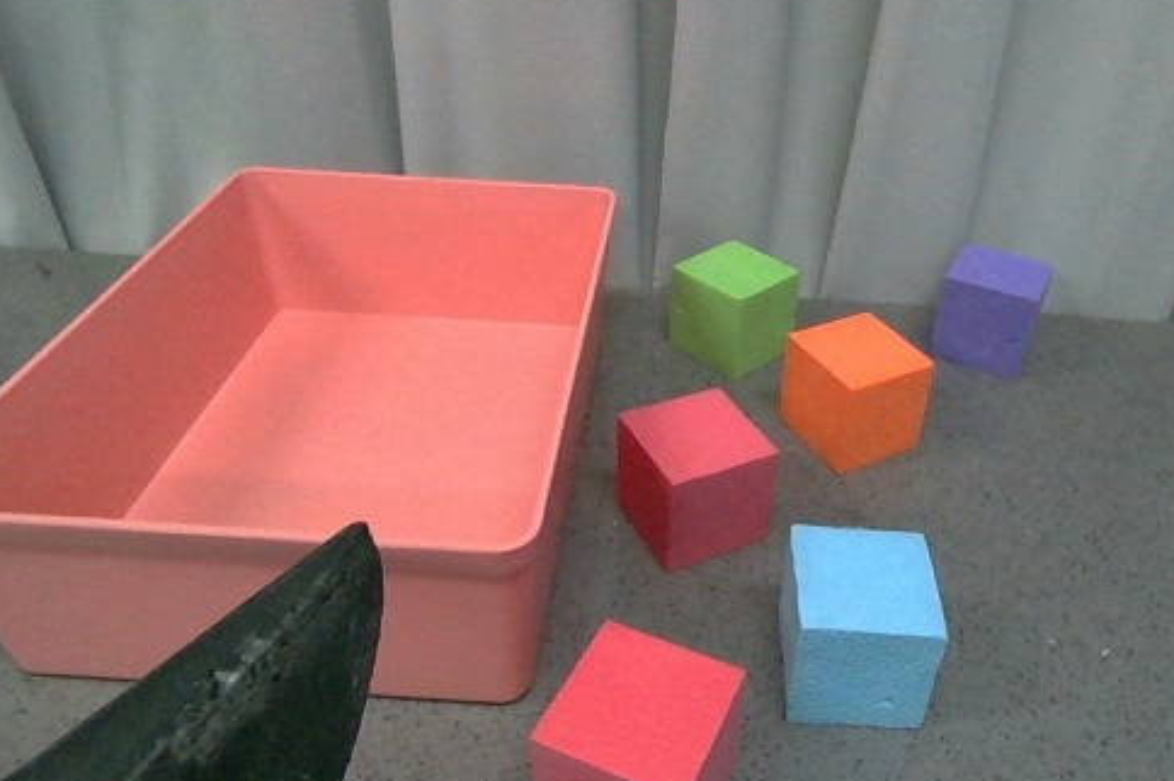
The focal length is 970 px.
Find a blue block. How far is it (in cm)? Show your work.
Position in the image: (862, 612)
Opposite edges: (857, 725), (869, 529)
Apparent size = √((869 − 857)² + (725 − 529)²) = 196 px
True size ≈ 8.3 cm
Distance = focal length × true size / apparent size = 970 × 8.3 / 196 = 41.1 cm
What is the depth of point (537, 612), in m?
0.402
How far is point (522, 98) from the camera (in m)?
0.664
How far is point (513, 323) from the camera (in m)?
0.673
